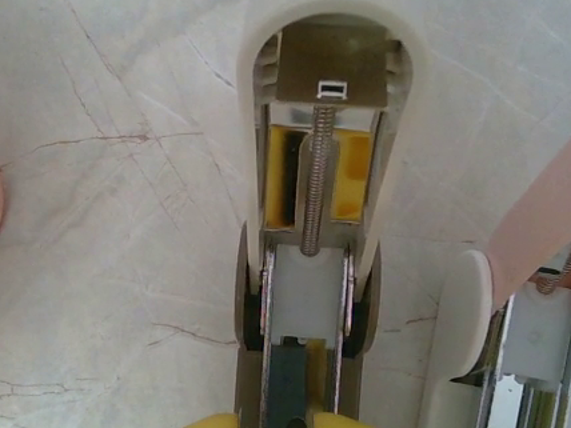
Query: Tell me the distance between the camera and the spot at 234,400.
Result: Around 0.120 metres.
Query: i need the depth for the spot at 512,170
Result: Around 0.124 metres.
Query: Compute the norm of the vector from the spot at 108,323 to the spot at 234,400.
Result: Around 0.035 metres.
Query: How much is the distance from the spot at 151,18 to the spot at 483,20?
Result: Around 0.078 metres.
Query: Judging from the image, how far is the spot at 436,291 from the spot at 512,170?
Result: Around 0.033 metres.
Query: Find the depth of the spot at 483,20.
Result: Around 0.126 metres.
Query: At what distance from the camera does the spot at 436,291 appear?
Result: Around 0.122 metres.
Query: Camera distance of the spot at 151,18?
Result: Around 0.127 metres.
